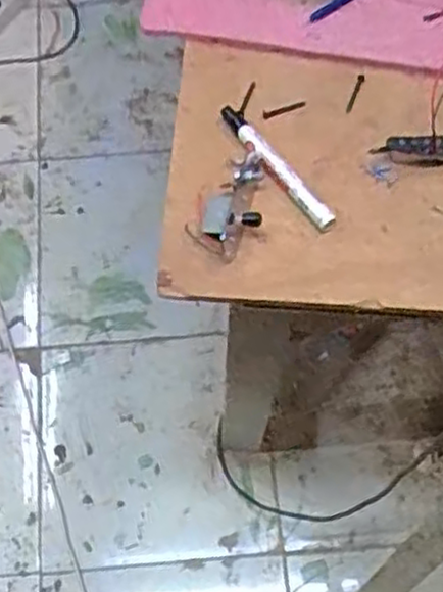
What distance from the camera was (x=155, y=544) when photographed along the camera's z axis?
1206mm

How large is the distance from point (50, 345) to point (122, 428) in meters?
0.20

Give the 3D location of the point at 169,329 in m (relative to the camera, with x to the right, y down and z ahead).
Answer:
(-0.093, 0.060, 1.352)

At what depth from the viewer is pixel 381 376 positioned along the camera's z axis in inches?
52.06

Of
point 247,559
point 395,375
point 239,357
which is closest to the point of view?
point 239,357

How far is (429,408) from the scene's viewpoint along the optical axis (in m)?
1.30

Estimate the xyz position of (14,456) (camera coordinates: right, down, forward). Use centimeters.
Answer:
(-35.4, 27.5, 126.3)

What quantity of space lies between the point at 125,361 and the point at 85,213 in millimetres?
317

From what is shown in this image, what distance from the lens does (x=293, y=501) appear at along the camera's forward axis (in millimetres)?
1222

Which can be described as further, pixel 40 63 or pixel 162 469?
pixel 40 63

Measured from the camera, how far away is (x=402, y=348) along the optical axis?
4.404ft

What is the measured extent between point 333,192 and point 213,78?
156 mm

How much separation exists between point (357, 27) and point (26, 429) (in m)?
0.87

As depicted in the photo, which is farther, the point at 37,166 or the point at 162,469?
the point at 37,166

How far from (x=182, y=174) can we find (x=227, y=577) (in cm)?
76.7

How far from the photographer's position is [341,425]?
1.28 meters

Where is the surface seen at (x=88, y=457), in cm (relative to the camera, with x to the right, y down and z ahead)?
(-22.8, 27.6, 126.3)

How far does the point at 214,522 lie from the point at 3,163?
81.0 cm

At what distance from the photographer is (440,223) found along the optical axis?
0.63 metres

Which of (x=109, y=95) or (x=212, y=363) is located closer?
(x=212, y=363)

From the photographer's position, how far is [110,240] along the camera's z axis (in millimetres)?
1423

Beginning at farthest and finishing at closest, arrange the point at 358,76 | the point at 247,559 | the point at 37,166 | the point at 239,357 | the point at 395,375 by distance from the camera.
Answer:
the point at 37,166
the point at 395,375
the point at 247,559
the point at 239,357
the point at 358,76

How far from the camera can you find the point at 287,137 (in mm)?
673
